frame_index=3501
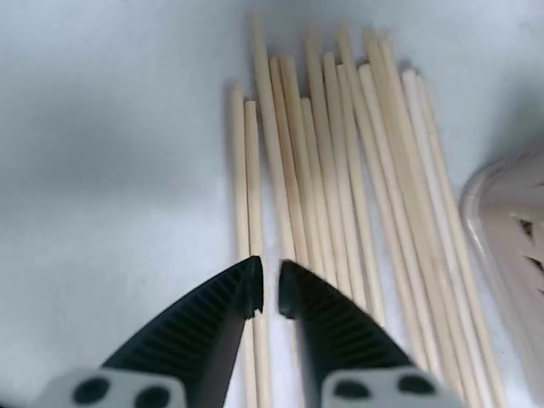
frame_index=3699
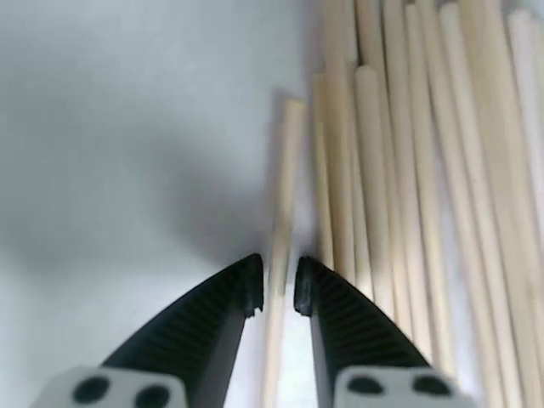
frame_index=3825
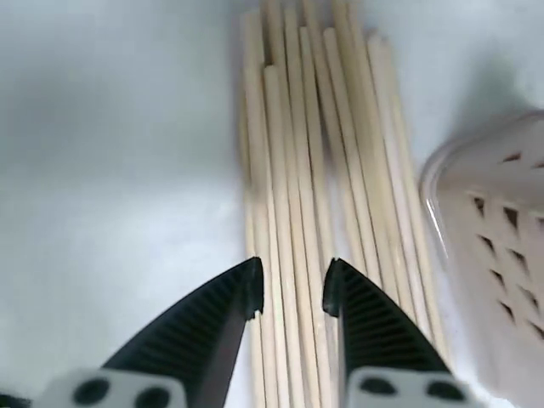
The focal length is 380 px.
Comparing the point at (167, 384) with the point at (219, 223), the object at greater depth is the point at (219, 223).
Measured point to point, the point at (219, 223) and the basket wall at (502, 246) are 106 millimetres apart.
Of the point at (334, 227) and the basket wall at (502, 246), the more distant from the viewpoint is the point at (334, 227).
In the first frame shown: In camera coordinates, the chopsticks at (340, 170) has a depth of 161 millimetres.
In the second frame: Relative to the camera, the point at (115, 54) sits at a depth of 110 millimetres.
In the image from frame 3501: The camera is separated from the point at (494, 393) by 192 millimetres.
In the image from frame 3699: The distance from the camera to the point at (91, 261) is 126 millimetres.
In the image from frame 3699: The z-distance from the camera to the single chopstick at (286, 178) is 123 millimetres.
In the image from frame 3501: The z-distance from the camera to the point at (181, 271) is 160 millimetres.
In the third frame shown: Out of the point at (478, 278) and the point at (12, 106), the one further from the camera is the point at (478, 278).
